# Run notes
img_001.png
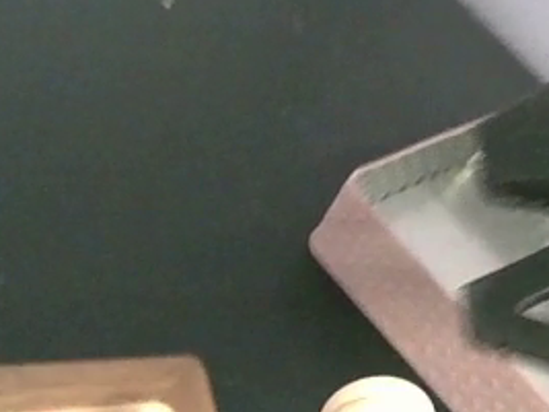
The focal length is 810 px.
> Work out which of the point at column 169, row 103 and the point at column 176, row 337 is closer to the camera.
The nearer one is the point at column 176, row 337.
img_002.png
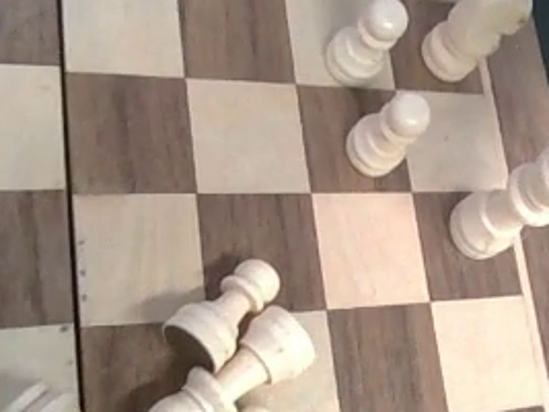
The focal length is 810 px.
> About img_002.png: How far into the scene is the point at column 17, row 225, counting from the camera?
0.185 metres, roughly.
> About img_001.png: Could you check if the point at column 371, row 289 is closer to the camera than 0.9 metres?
Yes.
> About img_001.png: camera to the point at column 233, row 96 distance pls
I'd say 0.510 metres.
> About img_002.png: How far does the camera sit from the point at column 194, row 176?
It's 0.201 metres away.
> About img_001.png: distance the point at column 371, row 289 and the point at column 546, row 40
0.431 metres
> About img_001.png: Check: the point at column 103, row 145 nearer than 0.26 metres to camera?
No.
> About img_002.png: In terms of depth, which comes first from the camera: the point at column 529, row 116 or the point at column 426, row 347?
The point at column 426, row 347 is closer to the camera.
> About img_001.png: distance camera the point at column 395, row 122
0.561 metres, roughly.
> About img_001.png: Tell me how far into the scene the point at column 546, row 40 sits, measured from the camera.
It's 0.739 metres away.
